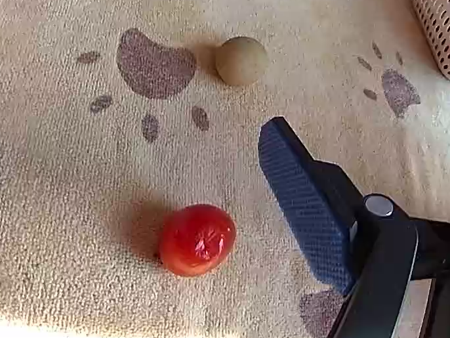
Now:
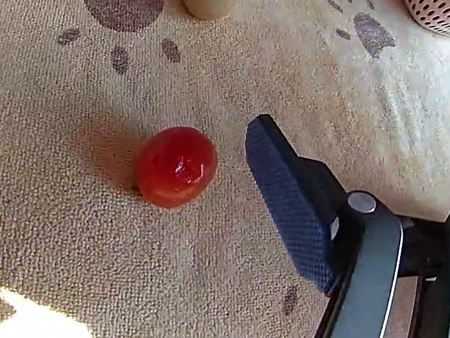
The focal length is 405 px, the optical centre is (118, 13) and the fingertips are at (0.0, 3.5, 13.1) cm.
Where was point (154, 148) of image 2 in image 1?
[177, 224]
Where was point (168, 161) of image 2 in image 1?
[190, 239]
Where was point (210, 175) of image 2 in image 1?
[228, 248]
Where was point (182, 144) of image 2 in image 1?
[204, 222]
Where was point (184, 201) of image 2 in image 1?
[201, 273]
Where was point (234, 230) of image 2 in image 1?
[246, 295]
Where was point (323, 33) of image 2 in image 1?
[350, 93]
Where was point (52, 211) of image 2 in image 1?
[77, 275]
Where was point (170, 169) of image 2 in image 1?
[190, 246]
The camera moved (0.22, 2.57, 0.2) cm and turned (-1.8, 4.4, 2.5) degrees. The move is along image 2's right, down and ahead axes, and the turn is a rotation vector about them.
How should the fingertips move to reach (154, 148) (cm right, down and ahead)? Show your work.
Same point in image 1: (177, 224)
Lens distortion: too large to triangulate
Estimated depth ≈ 13.5 cm
Right of the camera ≈ 1.3 cm
Down from the camera ≈ 4.7 cm
Offset = (right, down, depth) - fingertips = (1.3, 4.7, 13.5) - (0.0, 3.5, 13.1) = (1.3, 1.2, 0.4) cm
Between the fingers? maybe
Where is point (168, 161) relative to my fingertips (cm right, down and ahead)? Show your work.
Same point in image 1: (190, 239)
Lens distortion: too large to triangulate
Estimated depth ≈ 12.9 cm
Right of the camera ≈ 1.7 cm
Down from the camera ≈ 5.0 cm
Offset = (right, down, depth) - fingertips = (1.7, 5.0, 12.9) - (0.0, 3.5, 13.1) = (1.7, 1.5, -0.2) cm
Between the fingers? maybe
